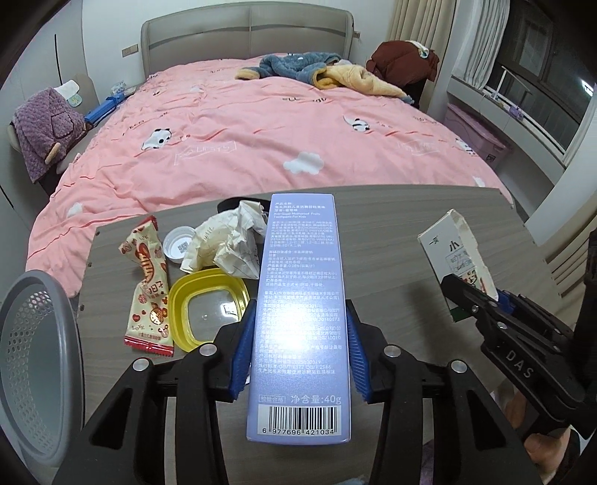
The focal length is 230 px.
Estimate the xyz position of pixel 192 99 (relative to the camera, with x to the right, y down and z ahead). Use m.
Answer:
(-0.417, -0.608, 0.672)

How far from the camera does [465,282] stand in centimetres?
13.5

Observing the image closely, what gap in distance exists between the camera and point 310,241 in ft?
0.433

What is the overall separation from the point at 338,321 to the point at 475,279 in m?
0.114

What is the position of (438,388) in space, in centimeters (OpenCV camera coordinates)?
(5.0, 4.8, 6.1)

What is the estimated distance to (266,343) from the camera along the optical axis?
0.097 m

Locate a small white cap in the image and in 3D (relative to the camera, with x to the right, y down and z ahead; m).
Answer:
[179,243], at (-0.128, -0.012, 0.221)

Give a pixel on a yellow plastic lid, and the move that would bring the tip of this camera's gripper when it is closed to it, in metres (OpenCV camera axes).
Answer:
(207, 305), offset (-0.082, 0.011, 0.060)

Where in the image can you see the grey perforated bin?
(41, 357)

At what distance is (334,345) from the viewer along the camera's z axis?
0.096 meters

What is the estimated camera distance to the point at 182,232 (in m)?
0.221

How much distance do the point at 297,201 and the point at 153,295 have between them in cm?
14.3

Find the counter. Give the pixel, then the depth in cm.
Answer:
[392, 243], 24.9 cm

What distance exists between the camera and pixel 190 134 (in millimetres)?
485

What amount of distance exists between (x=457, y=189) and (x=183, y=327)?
459 mm

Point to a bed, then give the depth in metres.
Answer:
(261, 142), 0.451 metres

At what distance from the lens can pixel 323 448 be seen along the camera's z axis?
0.434ft

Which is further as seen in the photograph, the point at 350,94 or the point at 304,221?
the point at 350,94

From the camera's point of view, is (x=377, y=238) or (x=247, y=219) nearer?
(x=247, y=219)

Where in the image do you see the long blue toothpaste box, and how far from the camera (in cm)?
(300, 299), 11.1 cm

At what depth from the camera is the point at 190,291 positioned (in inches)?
7.47

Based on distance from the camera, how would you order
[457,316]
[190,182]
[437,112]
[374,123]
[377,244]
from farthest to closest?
[437,112] → [374,123] → [190,182] → [377,244] → [457,316]

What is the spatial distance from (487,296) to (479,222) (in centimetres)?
26.2
